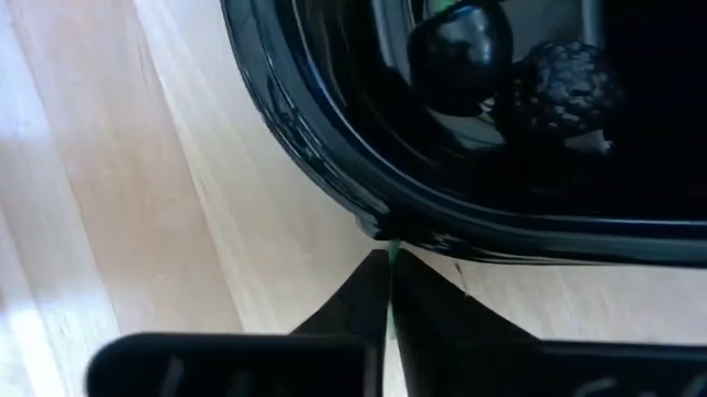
Query: Is the camera more than 100mm away from point x=541, y=131? Reply YES or NO.
Result: NO.
Query: Work out how far point x=225, y=164 is from the camera's viewpoint. Give it in mm.
Result: 108
Query: Determine whether point x=423, y=148 is located at a distance greater than 160mm from the camera. Reply YES or NO.
Result: NO.
Query: Estimate the distance from the camera to point x=22, y=90. Give it in mm.
Result: 118
